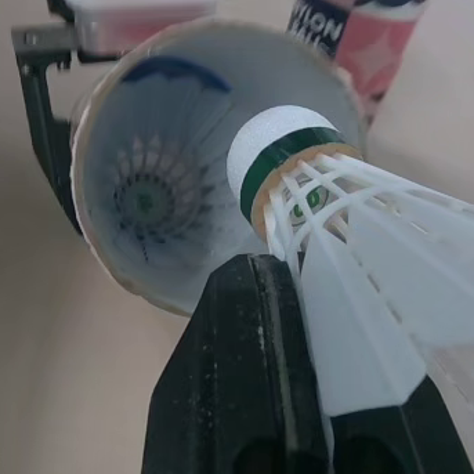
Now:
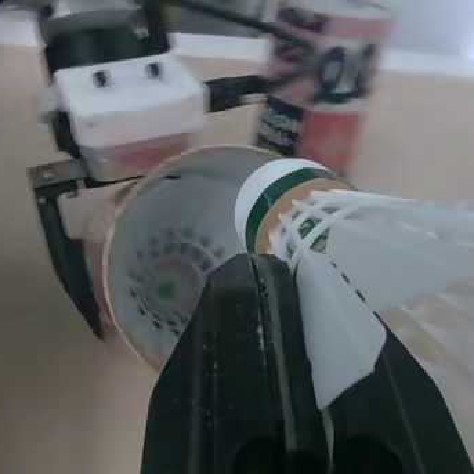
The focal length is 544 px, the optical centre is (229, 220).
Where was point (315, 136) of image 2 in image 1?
[355, 44]
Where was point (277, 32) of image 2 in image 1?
out of view
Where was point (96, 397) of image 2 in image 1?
[69, 306]
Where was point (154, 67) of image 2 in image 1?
out of view
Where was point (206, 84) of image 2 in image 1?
out of view
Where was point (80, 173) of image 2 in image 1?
[72, 42]
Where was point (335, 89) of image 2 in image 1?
out of view
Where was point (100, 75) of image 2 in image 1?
out of view
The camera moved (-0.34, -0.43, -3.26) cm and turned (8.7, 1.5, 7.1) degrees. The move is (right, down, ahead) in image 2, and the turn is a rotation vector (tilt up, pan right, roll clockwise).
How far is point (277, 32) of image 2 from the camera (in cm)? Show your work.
Same point in image 1: out of view, so can't triangulate
Depth by eye ≈ 29.7 cm
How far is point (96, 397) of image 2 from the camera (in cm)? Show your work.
Same point in image 1: (69, 306)
Lens distortion: small
With the camera's turn undone = (69, 306) rotated by (-8.7, -1.5, -7.1) degrees = (64, 416)
Disparity in x = 64 - 96 = -32 px
Pixels from centre = 64 - 229 = -165 px
Depth = (focal length * move right - pixels from centre * move ahead) / disparity = (544 * (-0.34) - (-165) * (-3.26)) / (-32) = (-184.96 - 537.9) / (-32) = -722.86 / (-32) = 22.6 cm
